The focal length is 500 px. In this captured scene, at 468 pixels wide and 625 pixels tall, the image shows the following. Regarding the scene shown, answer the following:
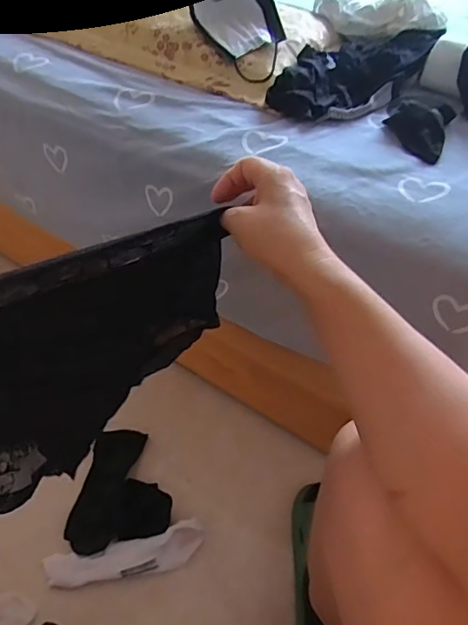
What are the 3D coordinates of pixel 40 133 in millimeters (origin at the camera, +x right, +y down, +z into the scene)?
(-273, -252, 701)

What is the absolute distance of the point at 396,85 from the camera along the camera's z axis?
0.649 m

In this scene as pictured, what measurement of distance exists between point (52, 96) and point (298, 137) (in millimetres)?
338

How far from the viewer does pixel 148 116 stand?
0.624 metres

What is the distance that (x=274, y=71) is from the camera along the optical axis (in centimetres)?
65.1

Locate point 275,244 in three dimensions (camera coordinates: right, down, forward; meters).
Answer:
(0.030, -0.049, 0.359)

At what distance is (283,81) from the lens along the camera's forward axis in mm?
622

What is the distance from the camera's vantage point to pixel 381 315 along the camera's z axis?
1.088 feet

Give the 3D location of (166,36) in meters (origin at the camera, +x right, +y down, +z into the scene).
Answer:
(-0.094, -0.383, 0.692)

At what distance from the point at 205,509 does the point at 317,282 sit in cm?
53.9

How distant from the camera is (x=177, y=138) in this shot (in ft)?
1.976

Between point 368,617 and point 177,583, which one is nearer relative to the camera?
point 368,617

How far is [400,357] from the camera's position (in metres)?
0.323

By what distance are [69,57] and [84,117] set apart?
0.451 ft

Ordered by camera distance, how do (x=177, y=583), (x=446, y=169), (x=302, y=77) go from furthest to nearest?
(x=177, y=583) > (x=302, y=77) > (x=446, y=169)

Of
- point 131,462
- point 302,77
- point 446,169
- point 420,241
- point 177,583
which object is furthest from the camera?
point 131,462

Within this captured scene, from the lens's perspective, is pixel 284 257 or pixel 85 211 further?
pixel 85 211

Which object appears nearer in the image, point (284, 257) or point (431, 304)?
point (284, 257)

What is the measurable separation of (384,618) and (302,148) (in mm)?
460

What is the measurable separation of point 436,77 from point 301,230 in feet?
1.508

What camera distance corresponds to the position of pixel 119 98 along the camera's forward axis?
64.2cm

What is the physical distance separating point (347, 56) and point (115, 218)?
1.276 feet

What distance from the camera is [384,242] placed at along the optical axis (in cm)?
50.2
